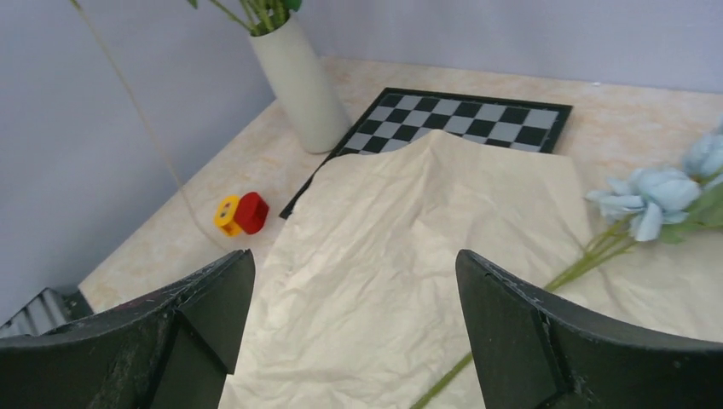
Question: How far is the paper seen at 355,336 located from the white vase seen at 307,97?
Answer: Approximately 359 mm.

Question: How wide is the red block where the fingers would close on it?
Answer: Approximately 53 mm.

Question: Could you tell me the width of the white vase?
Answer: Approximately 87 mm.

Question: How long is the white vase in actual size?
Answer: Approximately 201 mm.

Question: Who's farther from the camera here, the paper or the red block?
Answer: The red block.

